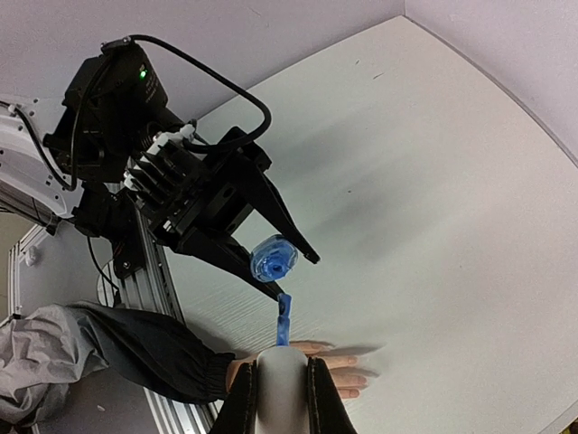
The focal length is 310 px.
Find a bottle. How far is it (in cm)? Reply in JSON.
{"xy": [274, 258], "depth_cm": 18.8}
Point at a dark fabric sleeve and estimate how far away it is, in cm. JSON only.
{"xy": [145, 345], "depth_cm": 40.8}
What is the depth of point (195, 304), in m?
0.48
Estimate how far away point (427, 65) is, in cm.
52.6
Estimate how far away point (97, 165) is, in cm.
23.5
